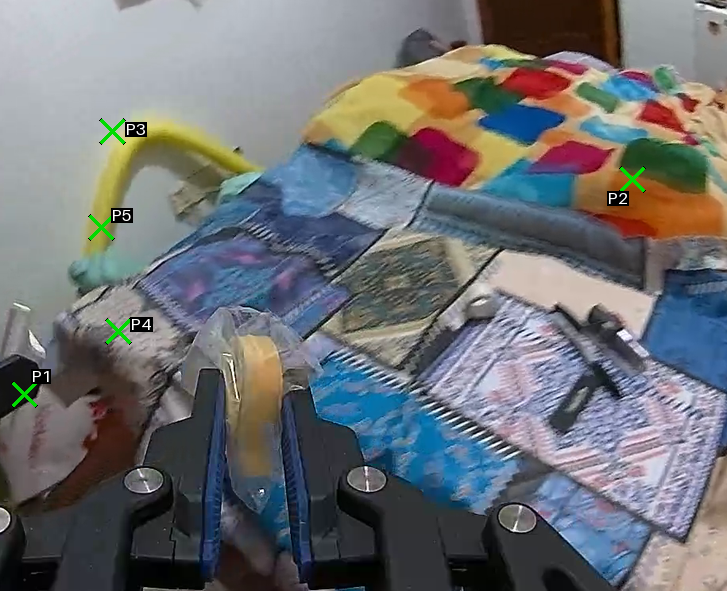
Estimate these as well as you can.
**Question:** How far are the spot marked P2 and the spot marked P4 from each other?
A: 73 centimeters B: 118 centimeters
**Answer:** A

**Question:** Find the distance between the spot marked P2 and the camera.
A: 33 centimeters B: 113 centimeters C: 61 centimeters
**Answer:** C

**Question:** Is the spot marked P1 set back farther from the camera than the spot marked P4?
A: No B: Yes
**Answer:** A

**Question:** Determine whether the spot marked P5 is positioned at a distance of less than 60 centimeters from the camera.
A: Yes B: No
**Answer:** B

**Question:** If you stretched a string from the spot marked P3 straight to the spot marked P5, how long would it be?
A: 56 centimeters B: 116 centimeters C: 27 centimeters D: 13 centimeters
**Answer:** C

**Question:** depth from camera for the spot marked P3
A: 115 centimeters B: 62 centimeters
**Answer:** A

